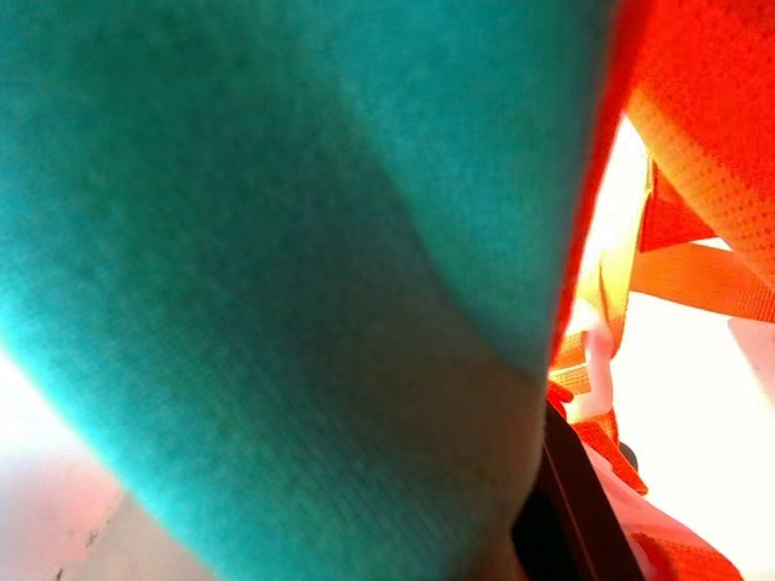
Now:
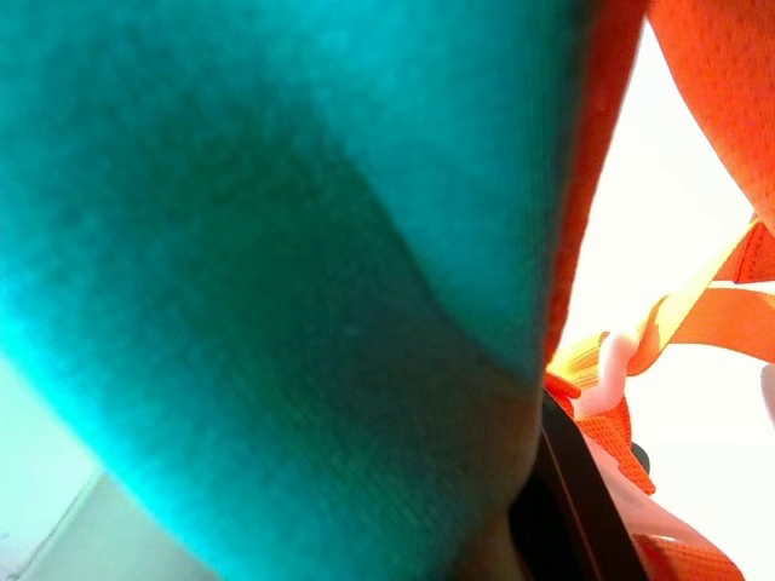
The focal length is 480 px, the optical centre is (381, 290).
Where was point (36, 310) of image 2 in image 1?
out of view
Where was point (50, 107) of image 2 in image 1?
out of view
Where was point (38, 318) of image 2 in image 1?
out of view
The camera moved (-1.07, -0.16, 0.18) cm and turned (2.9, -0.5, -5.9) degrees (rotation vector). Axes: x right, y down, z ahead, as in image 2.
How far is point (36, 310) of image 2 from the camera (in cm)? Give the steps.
In image 1: out of view, so can't triangulate
Depth ≈ 4.8 cm
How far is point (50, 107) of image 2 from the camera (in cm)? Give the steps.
In image 1: out of view, so can't triangulate
Depth ≈ 4.4 cm
